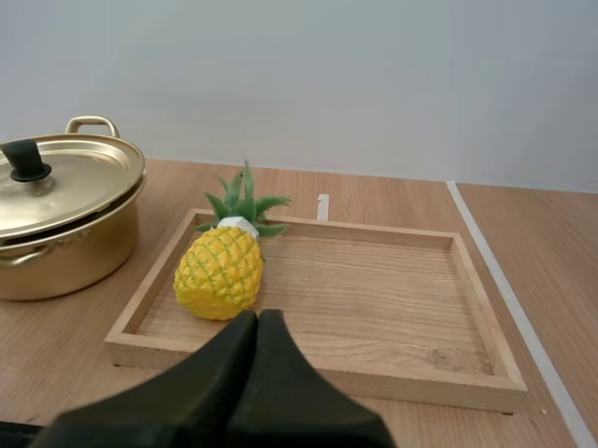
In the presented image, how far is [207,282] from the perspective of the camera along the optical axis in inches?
9.06

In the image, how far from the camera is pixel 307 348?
250 mm

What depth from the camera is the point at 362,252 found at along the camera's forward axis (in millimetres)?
338

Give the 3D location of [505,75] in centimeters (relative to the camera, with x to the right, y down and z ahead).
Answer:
(22.9, -17.1, 40.2)

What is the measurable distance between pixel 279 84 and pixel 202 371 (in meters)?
0.41

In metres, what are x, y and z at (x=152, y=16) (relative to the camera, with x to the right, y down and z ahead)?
(-0.165, -0.235, 0.397)

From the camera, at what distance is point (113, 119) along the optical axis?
0.48 m

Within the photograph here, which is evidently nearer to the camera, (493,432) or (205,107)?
(493,432)

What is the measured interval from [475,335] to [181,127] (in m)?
0.41

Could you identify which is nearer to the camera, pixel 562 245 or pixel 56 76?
pixel 562 245

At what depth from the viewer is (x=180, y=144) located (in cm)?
48.8

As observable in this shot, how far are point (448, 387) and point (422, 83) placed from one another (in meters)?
0.33

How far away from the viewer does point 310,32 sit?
39.4 cm

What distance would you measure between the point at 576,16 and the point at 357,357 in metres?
0.41

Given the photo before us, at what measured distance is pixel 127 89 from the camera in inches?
17.67

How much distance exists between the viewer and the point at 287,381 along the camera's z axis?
0.07 m

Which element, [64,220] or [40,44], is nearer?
[64,220]

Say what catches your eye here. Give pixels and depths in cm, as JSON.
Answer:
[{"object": "wooden tray", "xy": [392, 309], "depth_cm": 28.3}, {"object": "toy pineapple", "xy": [221, 271], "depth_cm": 23.3}]
